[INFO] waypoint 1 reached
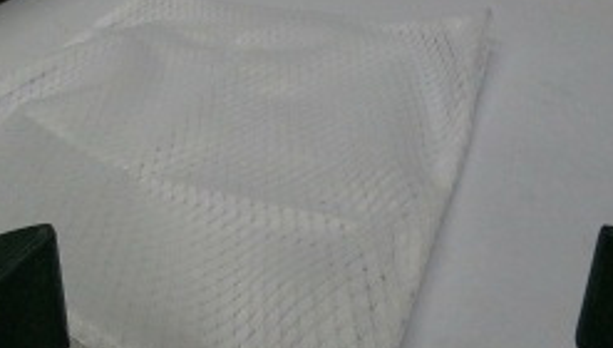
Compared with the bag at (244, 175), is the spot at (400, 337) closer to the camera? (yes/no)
yes
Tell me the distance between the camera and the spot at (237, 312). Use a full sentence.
The z-distance from the camera to the spot at (237, 312) is 19 cm.
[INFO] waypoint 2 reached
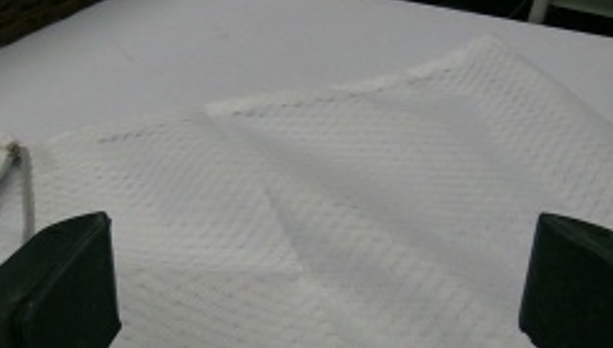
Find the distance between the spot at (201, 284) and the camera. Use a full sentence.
The spot at (201, 284) appears at a camera distance of 21 cm.
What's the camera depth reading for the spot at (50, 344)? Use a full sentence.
The spot at (50, 344) appears at a camera distance of 7 cm.
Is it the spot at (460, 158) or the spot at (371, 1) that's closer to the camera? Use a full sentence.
Between the spot at (460, 158) and the spot at (371, 1), the one more in the foreground is the spot at (460, 158).
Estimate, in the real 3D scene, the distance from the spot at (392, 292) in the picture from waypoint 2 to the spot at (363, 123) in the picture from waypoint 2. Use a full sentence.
Going straight from the spot at (392, 292) in the picture from waypoint 2 to the spot at (363, 123) in the picture from waypoint 2 covers 12 cm.
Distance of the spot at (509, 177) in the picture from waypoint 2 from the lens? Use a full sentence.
The camera sees the spot at (509, 177) in the picture from waypoint 2 at a depth of 27 cm.
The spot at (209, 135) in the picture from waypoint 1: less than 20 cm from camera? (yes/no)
no
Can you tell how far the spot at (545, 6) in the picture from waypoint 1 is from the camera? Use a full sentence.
Along the camera's viewing axis, the spot at (545, 6) in the picture from waypoint 1 is 38 cm out.
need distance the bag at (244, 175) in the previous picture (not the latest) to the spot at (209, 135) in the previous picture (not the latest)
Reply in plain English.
Straight-line distance, the bag at (244, 175) in the previous picture (not the latest) to the spot at (209, 135) in the previous picture (not the latest): 4 cm.
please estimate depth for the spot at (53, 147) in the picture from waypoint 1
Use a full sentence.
The range from the camera to the spot at (53, 147) in the picture from waypoint 1 is 27 cm.
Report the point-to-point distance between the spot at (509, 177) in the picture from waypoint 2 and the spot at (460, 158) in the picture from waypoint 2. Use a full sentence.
The 3D distance between the spot at (509, 177) in the picture from waypoint 2 and the spot at (460, 158) in the picture from waypoint 2 comes to 3 cm.
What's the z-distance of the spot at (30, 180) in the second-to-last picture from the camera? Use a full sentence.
The distance between the lens and the spot at (30, 180) in the second-to-last picture is 25 cm.
